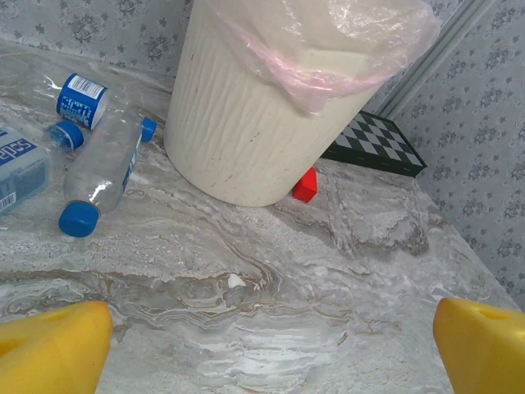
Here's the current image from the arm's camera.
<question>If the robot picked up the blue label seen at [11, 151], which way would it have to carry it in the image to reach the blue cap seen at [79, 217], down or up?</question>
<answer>Down</answer>
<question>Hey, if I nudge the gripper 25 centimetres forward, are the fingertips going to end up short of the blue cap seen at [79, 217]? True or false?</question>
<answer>False</answer>
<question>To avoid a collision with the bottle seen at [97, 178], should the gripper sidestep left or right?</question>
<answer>Right</answer>
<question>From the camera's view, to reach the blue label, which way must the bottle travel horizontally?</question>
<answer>Left</answer>
